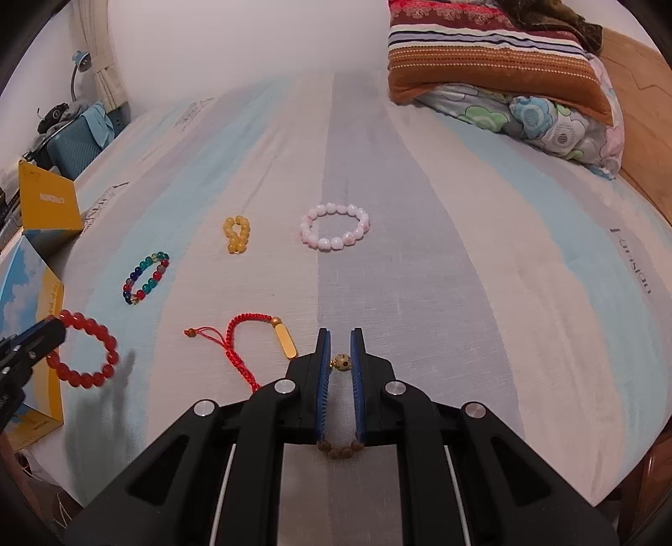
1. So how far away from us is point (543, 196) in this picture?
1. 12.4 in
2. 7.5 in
1.
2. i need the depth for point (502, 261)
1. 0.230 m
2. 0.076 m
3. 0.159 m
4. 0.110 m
1.
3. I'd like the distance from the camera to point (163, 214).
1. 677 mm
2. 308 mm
2.
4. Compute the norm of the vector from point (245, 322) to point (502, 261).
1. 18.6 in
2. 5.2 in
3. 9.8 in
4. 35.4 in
3.
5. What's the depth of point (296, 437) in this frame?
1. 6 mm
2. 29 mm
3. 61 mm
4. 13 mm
3.
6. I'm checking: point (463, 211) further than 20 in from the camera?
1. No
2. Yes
1.
